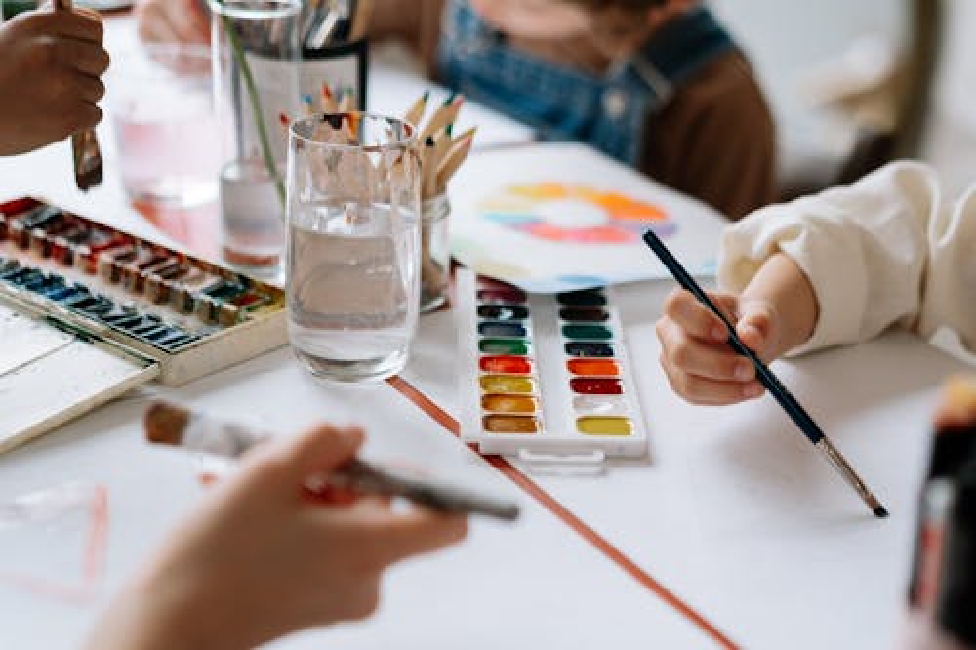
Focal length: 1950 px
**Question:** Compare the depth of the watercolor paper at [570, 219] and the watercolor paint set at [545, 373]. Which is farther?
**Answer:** Farther: the watercolor paper

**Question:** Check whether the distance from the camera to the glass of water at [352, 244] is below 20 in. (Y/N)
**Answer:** N

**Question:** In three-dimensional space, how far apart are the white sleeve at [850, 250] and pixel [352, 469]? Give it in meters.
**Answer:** My estimate is 0.435 m.

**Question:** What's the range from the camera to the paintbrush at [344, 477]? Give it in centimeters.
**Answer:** The paintbrush at [344, 477] sits about 82.7 cm away.

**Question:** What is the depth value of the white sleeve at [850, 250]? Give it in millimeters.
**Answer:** Looks like 1151 mm.

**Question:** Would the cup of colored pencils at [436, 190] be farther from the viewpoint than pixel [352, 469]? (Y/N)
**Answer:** Y

